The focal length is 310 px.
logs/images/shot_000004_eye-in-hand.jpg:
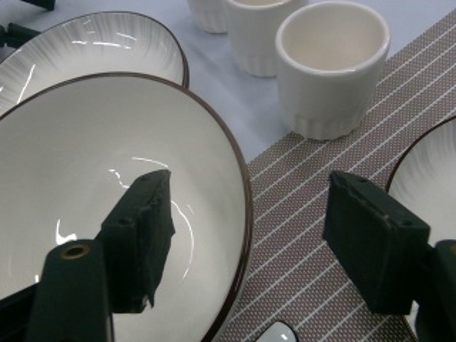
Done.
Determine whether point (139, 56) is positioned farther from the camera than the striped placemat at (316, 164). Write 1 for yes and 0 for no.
1
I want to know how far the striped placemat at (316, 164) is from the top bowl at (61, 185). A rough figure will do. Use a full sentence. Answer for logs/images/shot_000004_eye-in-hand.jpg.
The real-world distance between the striped placemat at (316, 164) and the top bowl at (61, 185) is approximately 161 millimetres.
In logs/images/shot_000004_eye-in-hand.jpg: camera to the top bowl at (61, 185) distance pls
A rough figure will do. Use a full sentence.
Seen from the camera, the top bowl at (61, 185) lies at a depth of 155 millimetres.
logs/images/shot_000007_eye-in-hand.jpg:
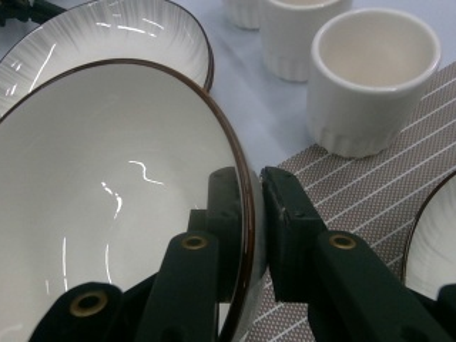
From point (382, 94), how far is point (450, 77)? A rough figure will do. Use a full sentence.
A straight line from point (382, 94) to point (450, 77) would be 123 millimetres long.
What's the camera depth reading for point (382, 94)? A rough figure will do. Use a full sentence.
From the lens, point (382, 94) is about 150 millimetres away.
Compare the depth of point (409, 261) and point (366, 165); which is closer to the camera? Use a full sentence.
Of point (366, 165) and point (409, 261), the one nearer the lens is point (409, 261).
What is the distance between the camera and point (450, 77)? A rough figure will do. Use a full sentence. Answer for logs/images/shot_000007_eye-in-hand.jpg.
From where the picture was taken, point (450, 77) is about 229 millimetres away.
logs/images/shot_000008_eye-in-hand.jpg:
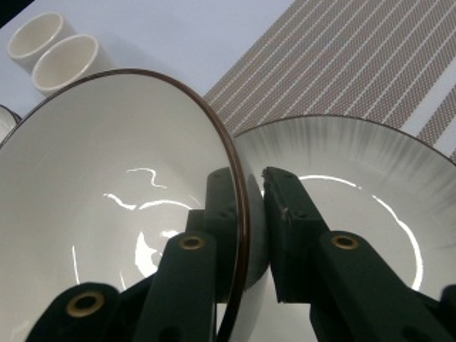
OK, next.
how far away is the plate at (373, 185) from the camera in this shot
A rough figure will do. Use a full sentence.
The depth of the plate at (373, 185) is 192 millimetres.
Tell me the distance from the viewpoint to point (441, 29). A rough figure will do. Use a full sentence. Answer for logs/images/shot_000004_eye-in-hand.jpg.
The camera is separated from point (441, 29) by 257 millimetres.
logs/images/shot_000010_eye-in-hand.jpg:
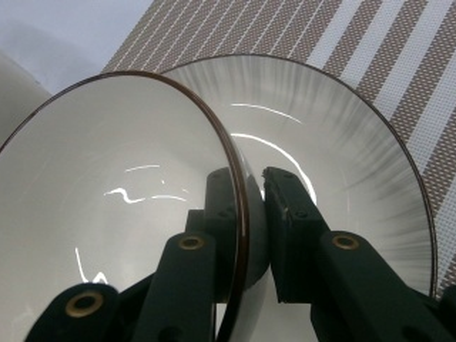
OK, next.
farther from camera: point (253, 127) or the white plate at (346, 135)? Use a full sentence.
When point (253, 127) and the white plate at (346, 135) are compared by camera distance, the farther is point (253, 127).
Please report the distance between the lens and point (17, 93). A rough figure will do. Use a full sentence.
The distance from the camera to point (17, 93) is 180 millimetres.
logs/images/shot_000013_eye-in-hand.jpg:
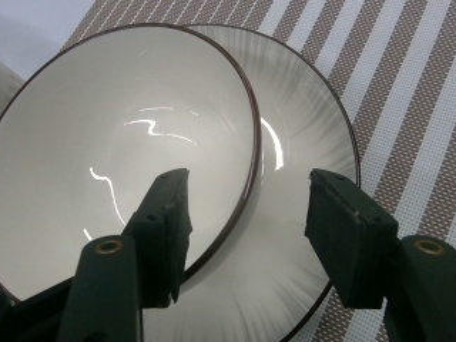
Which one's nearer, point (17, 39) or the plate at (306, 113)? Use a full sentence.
Of the two, point (17, 39) and the plate at (306, 113), the one nearest the camera is the plate at (306, 113).
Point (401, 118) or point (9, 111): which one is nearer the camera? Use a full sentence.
For point (401, 118) versus point (9, 111), closer to the camera is point (9, 111).
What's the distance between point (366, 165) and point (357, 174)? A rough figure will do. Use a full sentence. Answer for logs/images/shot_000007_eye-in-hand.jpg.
The distance separating point (366, 165) and point (357, 174) is roughly 9 millimetres.
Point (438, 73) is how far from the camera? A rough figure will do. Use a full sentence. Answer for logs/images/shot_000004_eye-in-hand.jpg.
The estimated depth of point (438, 73) from the camera is 238 millimetres.
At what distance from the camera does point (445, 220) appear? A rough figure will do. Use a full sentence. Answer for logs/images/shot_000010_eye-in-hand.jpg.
Point (445, 220) appears at a camera distance of 132 millimetres.
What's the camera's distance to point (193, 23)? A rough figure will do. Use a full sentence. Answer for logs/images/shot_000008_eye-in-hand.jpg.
Point (193, 23) is at a depth of 335 millimetres.
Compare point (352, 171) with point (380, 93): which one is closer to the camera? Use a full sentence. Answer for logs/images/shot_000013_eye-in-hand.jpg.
Of point (352, 171) and point (380, 93), the camera is closer to point (352, 171).
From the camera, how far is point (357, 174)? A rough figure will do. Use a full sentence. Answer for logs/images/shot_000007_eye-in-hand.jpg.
The depth of point (357, 174) is 206 millimetres.
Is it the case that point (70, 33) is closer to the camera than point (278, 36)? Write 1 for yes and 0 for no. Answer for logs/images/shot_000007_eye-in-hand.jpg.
0
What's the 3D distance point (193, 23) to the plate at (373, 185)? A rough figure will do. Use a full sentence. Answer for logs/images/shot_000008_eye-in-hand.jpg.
Point (193, 23) and the plate at (373, 185) are 256 millimetres apart.
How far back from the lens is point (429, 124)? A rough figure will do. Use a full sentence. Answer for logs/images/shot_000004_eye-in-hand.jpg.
Looking through the camera, point (429, 124) is about 220 millimetres away.
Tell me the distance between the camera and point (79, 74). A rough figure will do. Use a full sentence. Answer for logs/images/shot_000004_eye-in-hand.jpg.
In camera coordinates, point (79, 74) has a depth of 285 millimetres.
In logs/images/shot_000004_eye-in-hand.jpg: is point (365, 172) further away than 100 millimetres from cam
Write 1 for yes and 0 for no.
1
